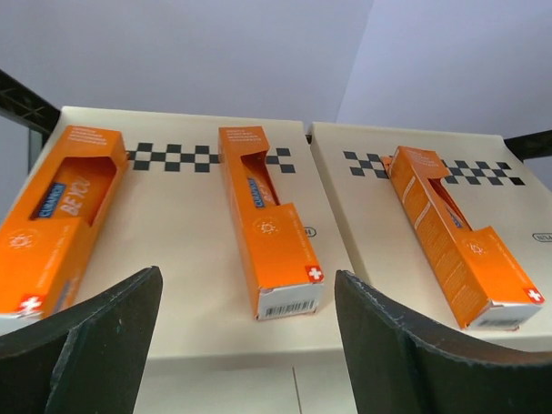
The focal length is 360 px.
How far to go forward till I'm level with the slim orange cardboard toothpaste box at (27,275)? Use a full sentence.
Along where the gripper points, the separation between its tips and the slim orange cardboard toothpaste box at (27,275) is 1.0 cm.
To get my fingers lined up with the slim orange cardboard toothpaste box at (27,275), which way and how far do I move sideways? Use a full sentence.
To be in line with the slim orange cardboard toothpaste box at (27,275), the fingertips should slide 10.3 cm to the left.
